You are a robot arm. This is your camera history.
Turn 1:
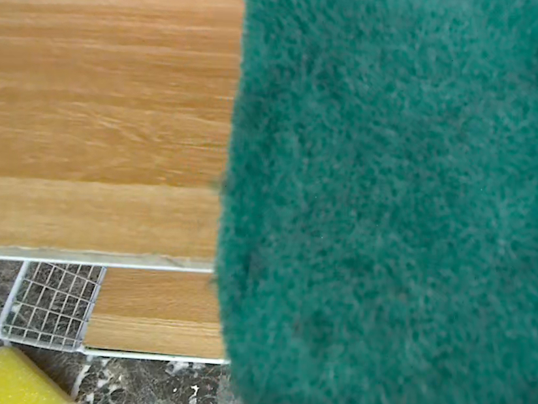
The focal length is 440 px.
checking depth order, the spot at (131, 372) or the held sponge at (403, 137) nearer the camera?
The held sponge at (403, 137).
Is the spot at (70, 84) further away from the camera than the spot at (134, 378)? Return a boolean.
False
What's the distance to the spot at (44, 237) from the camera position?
137 mm.
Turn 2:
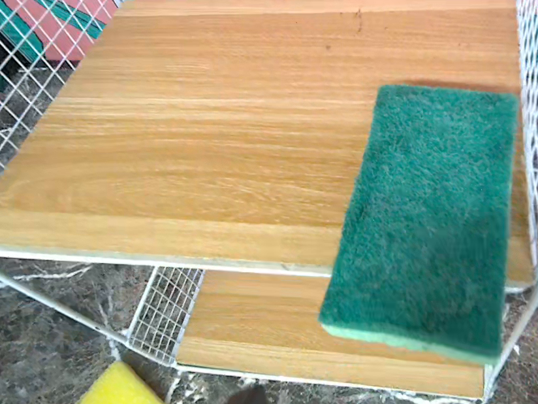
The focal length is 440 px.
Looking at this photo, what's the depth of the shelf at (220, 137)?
265 mm.
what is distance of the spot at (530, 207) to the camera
178 mm.
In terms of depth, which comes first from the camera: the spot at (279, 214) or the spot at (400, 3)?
The spot at (279, 214).
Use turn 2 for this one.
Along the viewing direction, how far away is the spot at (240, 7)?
325 mm.
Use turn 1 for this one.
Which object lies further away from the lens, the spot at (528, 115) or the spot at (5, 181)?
The spot at (5, 181).
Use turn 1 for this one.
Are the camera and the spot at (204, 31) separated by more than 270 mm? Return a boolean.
False
